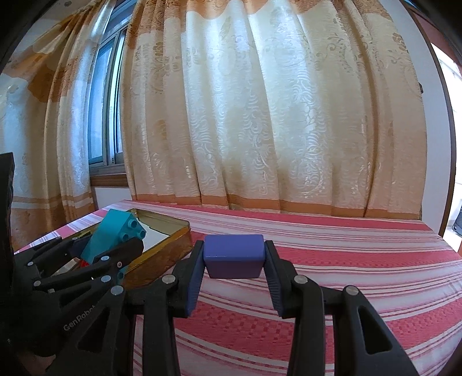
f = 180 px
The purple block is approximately 3.7 centimetres in width.
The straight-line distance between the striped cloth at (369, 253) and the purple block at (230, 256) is 32.2 centimetres.
